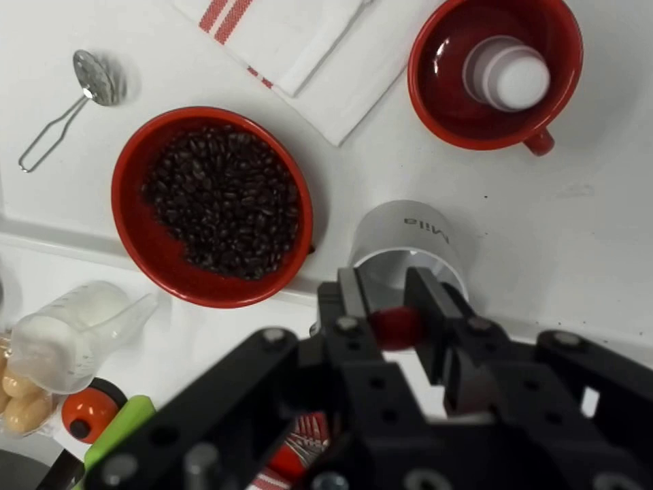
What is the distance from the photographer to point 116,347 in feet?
1.396

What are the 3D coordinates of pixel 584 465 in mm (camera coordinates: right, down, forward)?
(39, 33, 79)

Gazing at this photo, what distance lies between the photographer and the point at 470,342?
0.405 feet

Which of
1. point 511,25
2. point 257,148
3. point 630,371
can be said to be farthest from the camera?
point 257,148

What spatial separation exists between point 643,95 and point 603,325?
6.96 inches

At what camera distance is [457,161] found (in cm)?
38.8

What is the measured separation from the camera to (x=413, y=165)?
15.53 inches

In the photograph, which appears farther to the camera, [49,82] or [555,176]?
[49,82]

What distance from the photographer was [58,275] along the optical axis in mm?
494

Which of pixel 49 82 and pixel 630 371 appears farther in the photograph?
pixel 49 82

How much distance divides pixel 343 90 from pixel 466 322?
279 millimetres

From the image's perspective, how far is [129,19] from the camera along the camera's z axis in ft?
1.271

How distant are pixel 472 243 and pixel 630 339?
0.147 metres

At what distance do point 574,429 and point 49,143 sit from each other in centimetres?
47.5

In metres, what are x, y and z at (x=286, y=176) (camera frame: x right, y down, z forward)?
(-0.031, -0.053, 0.382)

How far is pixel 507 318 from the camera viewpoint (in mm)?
428

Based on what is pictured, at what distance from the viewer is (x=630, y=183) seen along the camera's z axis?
0.376 metres

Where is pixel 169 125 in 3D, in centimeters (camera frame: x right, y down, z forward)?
(-11.8, -8.9, 36.5)

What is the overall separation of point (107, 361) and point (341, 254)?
0.289m

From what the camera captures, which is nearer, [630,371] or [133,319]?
[630,371]

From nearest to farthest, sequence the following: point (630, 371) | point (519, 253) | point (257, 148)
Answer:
point (630, 371), point (257, 148), point (519, 253)

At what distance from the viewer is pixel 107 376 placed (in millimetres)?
531

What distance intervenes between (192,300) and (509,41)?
0.975ft
